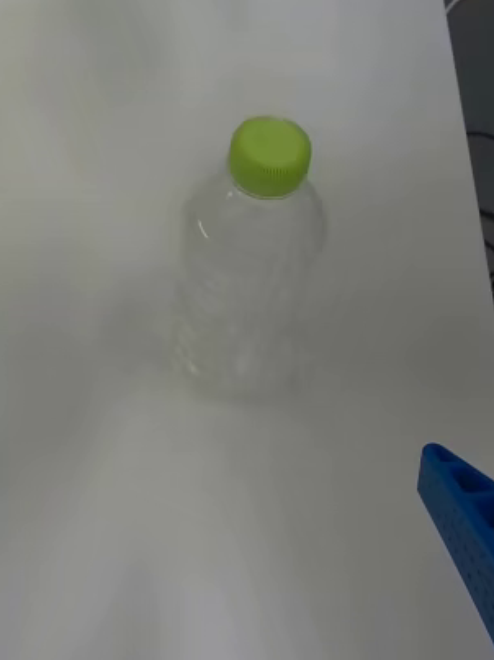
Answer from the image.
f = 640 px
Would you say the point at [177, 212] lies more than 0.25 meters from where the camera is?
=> yes
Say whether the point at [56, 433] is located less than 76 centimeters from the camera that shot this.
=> yes
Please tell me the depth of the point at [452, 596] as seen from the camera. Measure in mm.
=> around 376 millimeters
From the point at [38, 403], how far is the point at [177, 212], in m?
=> around 0.173 meters
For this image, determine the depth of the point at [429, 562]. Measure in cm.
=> around 38.3 centimeters
